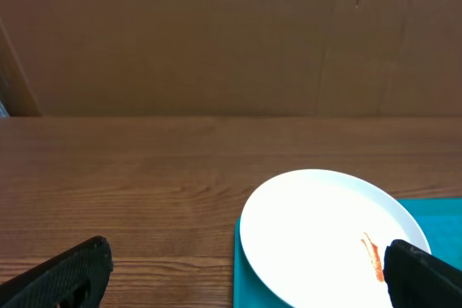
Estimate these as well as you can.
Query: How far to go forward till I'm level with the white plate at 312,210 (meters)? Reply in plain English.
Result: Moving straight along its axis, the tool tip reaches the level of the white plate at 312,210 after 0.202 m.
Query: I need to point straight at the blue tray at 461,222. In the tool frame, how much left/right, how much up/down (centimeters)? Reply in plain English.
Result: Aligning the claw with the blue tray at 461,222 in the gripper frame takes 25.9 cm right and 15.4 cm down.
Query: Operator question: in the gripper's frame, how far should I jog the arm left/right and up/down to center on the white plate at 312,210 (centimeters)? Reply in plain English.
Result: The in-plane displacement from the gripper axis to the white plate at 312,210 amounts to 7.6 cm right and 13.9 cm down.
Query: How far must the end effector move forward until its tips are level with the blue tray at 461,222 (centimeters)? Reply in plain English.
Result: The blue tray at 461,222 lies ahead of the gripper tips, along the gripper axis, by 19.9 cm.
